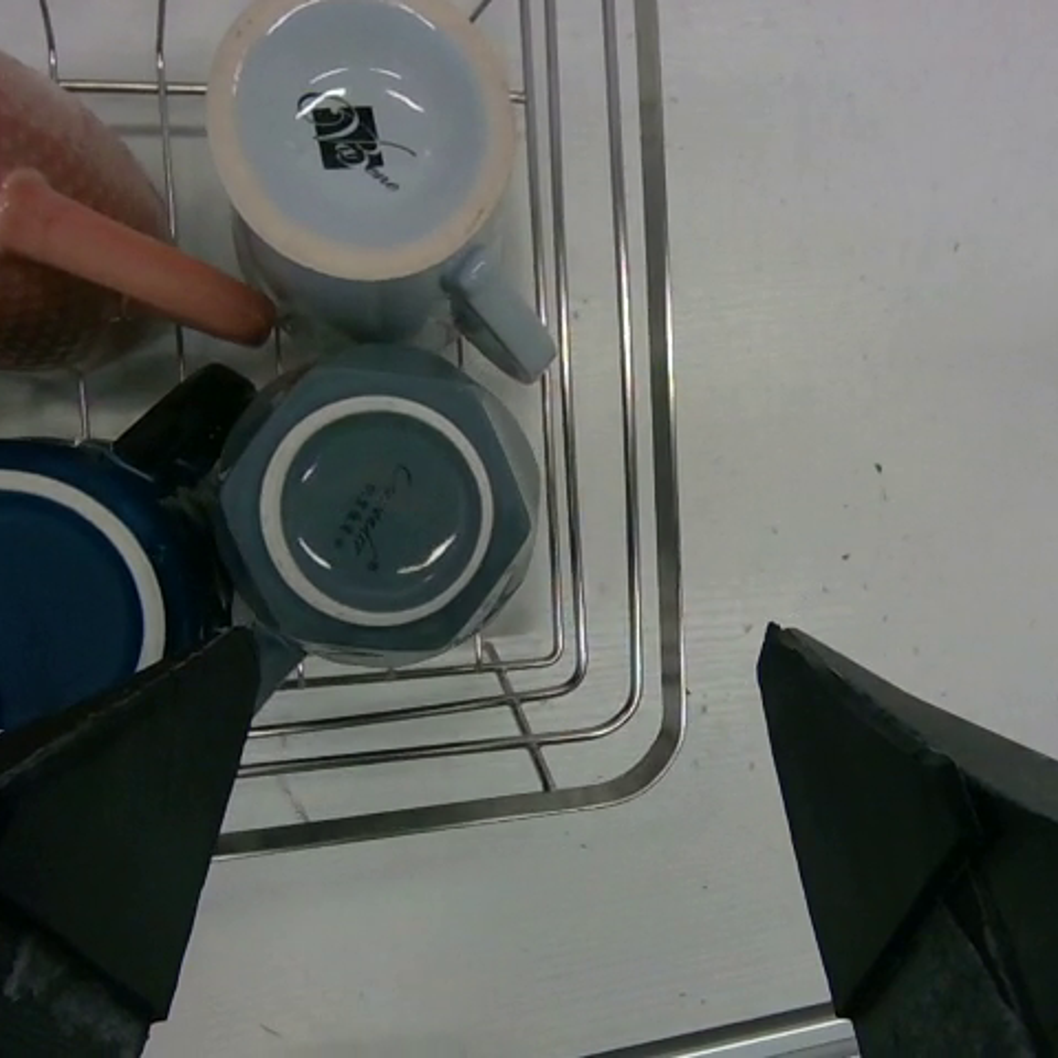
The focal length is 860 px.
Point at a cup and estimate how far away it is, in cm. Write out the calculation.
Pixel: (360, 115)
Endpoints: (237, 219), (510, 170)
Apparent size = √((510 - 237)² + (219 - 170)²) = 277 px
True size ≈ 5.9 cm
Depth = focal length × true size / apparent size = 860 × 5.9 / 277 = 18.3 cm
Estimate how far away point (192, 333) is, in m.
0.291
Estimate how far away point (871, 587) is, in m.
0.350
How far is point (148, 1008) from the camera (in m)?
0.111
